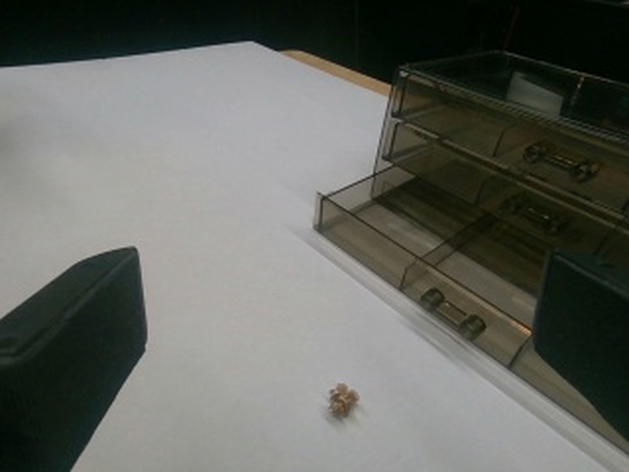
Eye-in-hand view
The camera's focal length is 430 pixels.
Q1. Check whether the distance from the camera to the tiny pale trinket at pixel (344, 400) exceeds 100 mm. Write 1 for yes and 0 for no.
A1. 1

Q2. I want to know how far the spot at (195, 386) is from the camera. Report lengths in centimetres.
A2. about 19.4 cm

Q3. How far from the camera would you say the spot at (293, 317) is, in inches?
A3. about 9.3 in

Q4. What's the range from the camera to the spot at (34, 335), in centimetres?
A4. about 5.6 cm

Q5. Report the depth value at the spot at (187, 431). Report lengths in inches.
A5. about 6.9 in

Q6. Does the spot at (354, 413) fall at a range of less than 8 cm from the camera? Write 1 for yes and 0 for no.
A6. 0

